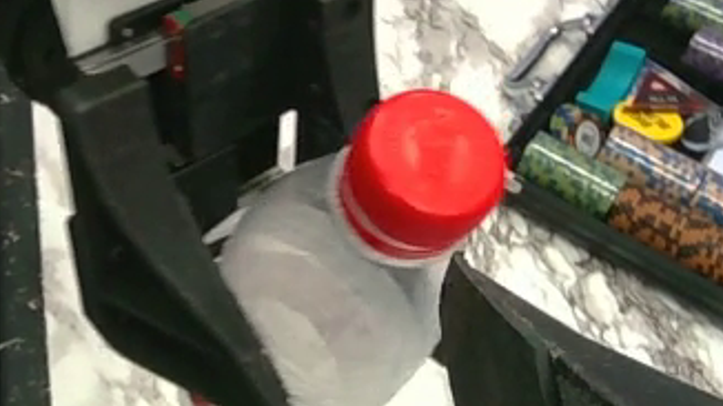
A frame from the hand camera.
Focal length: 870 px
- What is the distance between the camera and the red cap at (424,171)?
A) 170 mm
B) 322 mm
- A) 170 mm
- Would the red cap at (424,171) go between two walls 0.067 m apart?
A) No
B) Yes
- B) Yes
